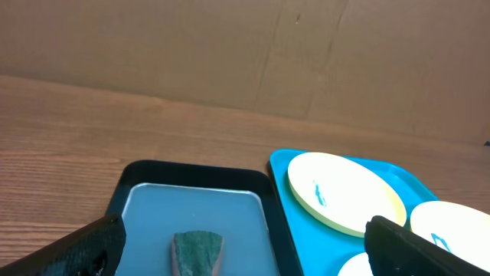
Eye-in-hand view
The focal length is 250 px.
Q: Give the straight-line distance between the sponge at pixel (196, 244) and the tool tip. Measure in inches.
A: 7.3 inches
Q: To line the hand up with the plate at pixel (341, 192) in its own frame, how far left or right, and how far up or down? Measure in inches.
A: 6.3 inches to the right, then 7.5 inches down
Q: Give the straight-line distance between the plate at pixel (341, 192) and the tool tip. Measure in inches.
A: 14.3 inches
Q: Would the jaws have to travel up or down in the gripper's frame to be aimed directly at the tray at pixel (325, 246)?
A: down
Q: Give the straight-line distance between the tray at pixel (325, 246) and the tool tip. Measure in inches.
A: 10.3 inches
